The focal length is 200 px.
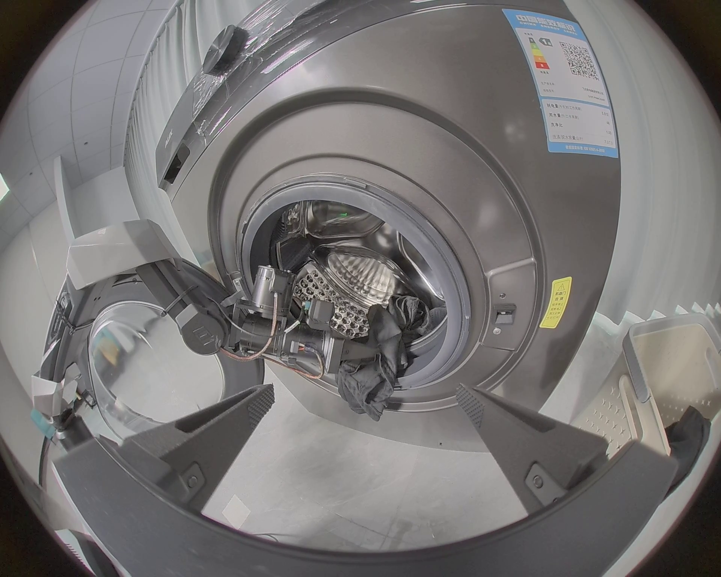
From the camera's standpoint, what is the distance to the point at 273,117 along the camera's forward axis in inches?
5.09

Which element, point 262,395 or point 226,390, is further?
point 226,390

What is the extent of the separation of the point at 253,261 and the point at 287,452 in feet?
1.948

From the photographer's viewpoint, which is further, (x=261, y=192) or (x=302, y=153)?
(x=261, y=192)

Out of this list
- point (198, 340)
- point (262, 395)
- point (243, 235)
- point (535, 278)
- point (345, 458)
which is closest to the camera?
point (262, 395)

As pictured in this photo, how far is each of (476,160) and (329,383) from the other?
0.417 metres

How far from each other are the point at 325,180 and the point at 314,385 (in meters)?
0.397

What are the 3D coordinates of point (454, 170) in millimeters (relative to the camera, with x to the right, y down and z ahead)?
(65, -82, 115)

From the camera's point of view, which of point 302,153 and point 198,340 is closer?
point 302,153

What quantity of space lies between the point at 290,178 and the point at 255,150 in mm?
54

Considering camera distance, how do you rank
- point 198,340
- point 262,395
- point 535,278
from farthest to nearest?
point 198,340 → point 535,278 → point 262,395

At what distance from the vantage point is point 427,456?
0.383m

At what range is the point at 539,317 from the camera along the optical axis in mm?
137

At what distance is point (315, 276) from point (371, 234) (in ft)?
0.690

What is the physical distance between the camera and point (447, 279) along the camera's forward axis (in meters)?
0.160

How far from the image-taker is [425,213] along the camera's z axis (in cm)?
14.2

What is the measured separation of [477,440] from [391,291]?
42.2 centimetres

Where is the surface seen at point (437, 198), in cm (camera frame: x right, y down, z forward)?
(5.8, -6.8, 13.3)

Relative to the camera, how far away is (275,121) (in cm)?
13.3

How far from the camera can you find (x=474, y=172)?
0.359 ft

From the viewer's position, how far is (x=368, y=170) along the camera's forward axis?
5.50 inches

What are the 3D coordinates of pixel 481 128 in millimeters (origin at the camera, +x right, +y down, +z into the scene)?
(77, -101, 89)

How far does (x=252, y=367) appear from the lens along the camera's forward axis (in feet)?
1.099
